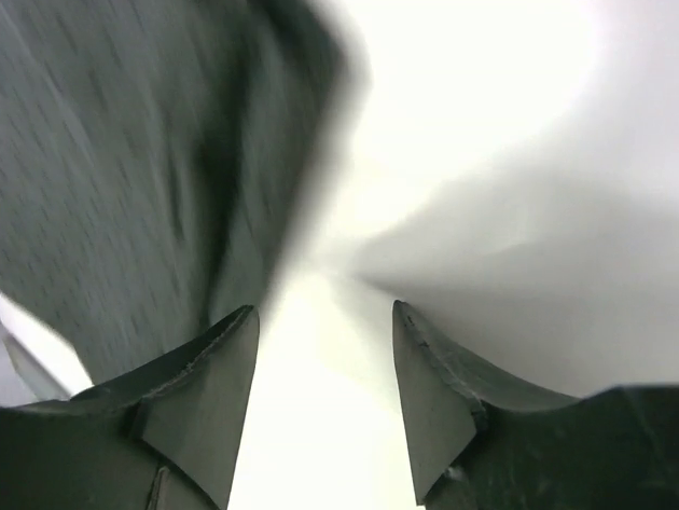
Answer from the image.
The real-world distance between the surface at (640,303) and the surface at (539,343) is approximately 1 inch.
Out of the surface at (661,486) and the surface at (620,274), closest to the camera is the surface at (661,486).
The surface at (264,442) is more remote from the camera than the surface at (488,135) by 6 inches.
